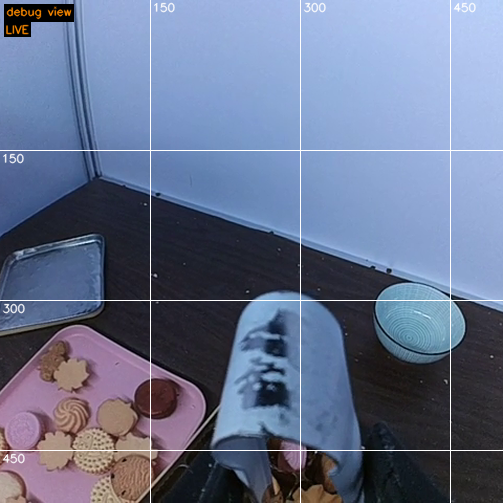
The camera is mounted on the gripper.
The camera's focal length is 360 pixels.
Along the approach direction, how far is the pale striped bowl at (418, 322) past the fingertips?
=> 28.4 centimeters.
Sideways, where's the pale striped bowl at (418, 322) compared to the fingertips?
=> Right 14.7 centimeters.
